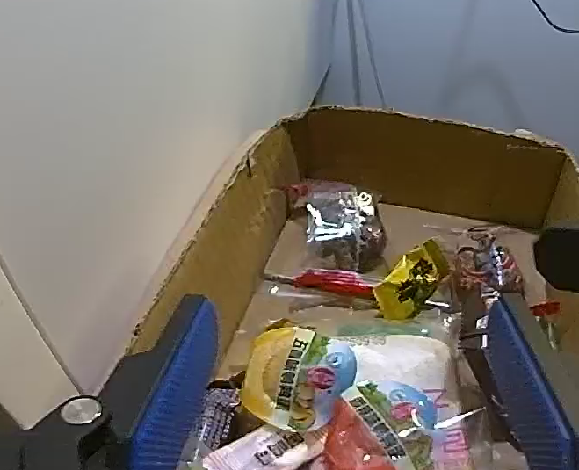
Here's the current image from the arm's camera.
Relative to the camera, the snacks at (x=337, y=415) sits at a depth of 18 centimetres.
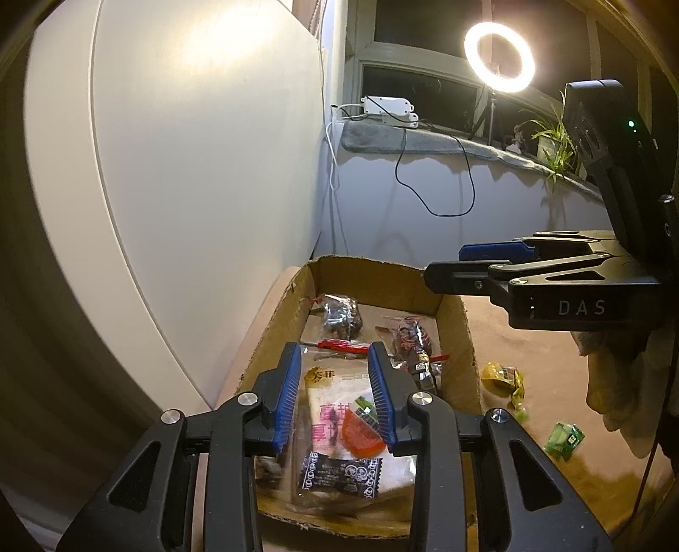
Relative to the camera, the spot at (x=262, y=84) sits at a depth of 22 centimetres.
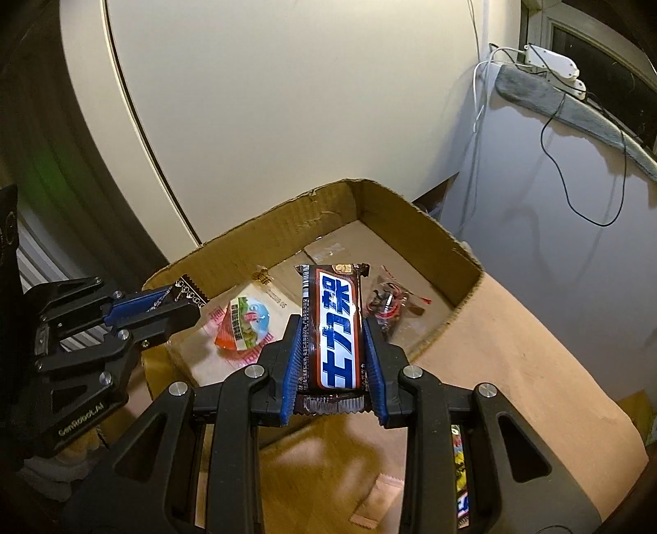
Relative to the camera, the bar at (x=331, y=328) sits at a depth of 11 centimetres.
